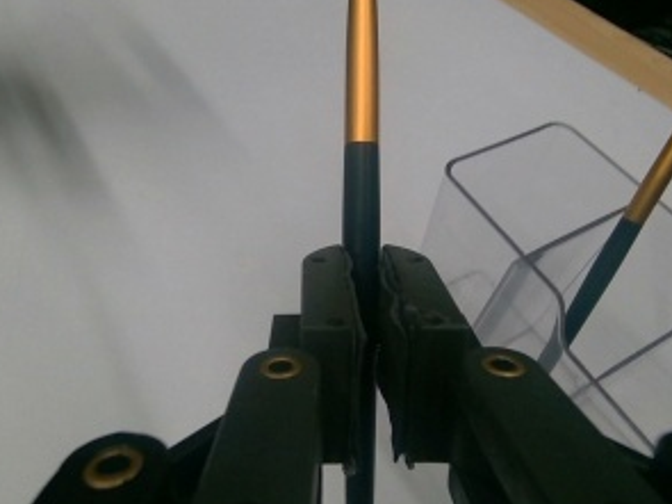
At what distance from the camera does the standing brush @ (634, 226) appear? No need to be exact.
0.17 meters
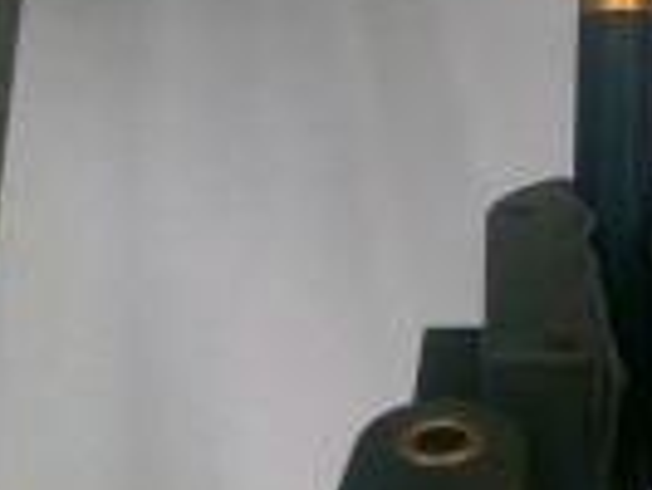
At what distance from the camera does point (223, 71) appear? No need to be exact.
0.31 meters
